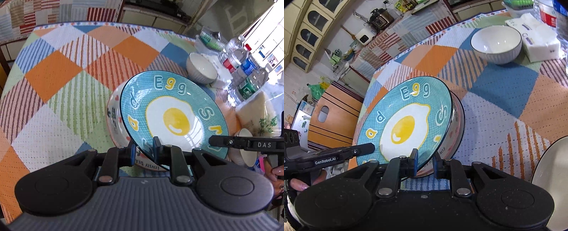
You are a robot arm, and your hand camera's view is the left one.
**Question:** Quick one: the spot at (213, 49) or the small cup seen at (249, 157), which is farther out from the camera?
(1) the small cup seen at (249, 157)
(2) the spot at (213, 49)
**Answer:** (2) the spot at (213, 49)

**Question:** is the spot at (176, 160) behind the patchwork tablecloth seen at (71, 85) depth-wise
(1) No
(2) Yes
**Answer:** (1) No

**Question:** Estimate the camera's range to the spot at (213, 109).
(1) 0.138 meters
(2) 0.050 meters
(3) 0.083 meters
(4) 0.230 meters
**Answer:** (4) 0.230 meters

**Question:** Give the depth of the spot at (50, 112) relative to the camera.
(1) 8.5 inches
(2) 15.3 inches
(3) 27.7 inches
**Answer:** (1) 8.5 inches

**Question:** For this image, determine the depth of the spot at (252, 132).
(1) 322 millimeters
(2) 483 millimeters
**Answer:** (1) 322 millimeters

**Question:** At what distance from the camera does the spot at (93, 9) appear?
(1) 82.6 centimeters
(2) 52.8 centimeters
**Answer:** (1) 82.6 centimeters

